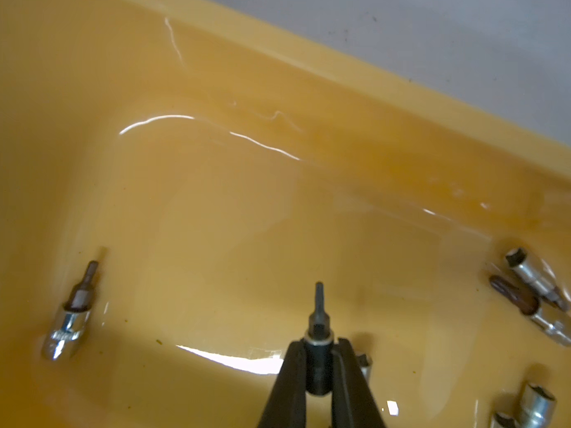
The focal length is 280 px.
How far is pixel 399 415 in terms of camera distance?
0.399ft

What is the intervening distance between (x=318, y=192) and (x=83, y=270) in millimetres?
104

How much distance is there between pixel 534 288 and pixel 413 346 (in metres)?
0.054

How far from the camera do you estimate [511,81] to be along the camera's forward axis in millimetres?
107

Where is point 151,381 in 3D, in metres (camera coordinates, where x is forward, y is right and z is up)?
(0.133, -0.057, -0.068)

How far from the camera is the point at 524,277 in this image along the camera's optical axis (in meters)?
0.104

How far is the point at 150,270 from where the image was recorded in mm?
127

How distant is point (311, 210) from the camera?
0.382ft

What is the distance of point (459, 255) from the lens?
0.364 ft

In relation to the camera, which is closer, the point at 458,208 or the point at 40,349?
the point at 458,208

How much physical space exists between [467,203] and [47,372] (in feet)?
0.612

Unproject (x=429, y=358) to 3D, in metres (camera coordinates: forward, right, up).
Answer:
(0.118, 0.063, -0.058)

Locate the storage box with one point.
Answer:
(223, 83)

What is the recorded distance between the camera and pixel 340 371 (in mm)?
80

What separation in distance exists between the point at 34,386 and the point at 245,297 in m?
0.091

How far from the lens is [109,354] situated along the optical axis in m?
0.134
